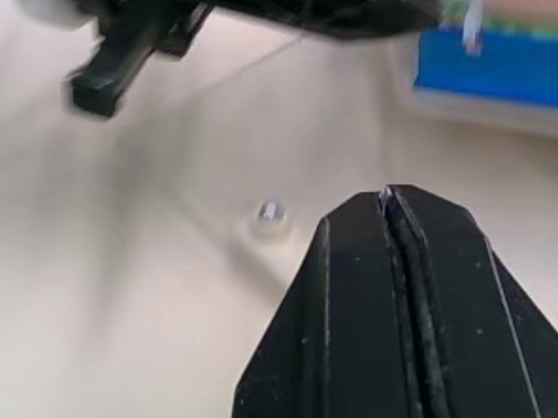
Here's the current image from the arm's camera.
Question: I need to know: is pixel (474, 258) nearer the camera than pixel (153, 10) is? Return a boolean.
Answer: true

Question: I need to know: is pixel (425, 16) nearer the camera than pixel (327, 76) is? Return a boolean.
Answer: true

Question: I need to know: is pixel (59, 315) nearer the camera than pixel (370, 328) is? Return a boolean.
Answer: false

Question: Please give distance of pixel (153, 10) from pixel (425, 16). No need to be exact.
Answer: around 8 cm

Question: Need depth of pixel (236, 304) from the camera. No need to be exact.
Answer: around 26 cm

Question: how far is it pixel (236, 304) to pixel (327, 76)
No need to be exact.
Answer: around 13 cm

